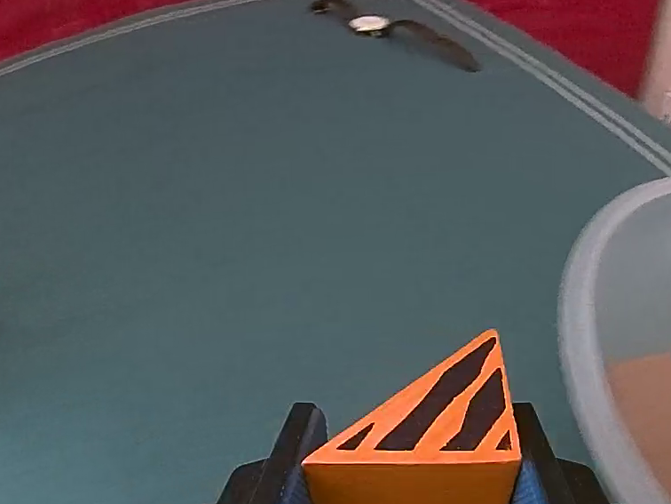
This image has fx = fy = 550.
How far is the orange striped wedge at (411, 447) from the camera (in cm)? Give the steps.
Real size ≈ 4.2 cm
Edges: (302, 470), (516, 427)
Size in pixels = √((516 - 302)² + (470 - 427)²) = 218 px
Distance = focal length · real size / size in pixels = 550 · 4.2 / 218 = 10.6 cm
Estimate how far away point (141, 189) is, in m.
0.269
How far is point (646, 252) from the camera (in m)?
0.235
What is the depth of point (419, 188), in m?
0.279
